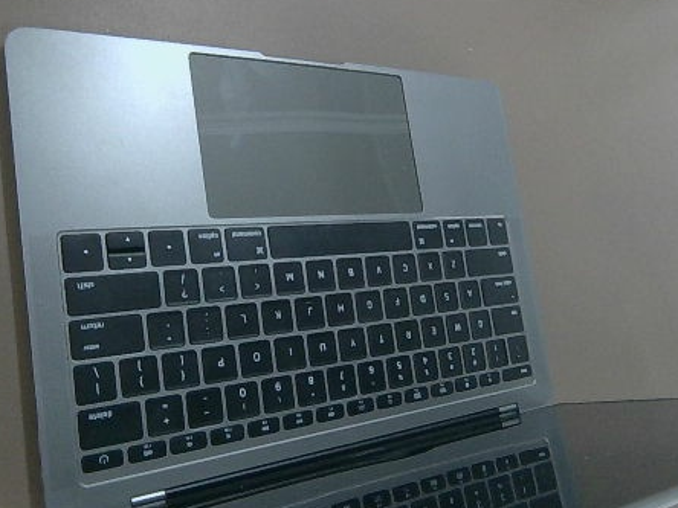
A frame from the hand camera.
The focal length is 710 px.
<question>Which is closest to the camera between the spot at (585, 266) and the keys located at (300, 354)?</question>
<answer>the keys located at (300, 354)</answer>
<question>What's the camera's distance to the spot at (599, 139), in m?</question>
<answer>0.543 meters</answer>
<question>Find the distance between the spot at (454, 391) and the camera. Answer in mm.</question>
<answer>408 millimeters</answer>
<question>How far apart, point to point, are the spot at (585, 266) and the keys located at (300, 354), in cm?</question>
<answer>24.9 centimeters</answer>
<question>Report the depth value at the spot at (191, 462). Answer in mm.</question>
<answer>316 millimeters</answer>
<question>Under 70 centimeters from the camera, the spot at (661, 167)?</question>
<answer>yes</answer>
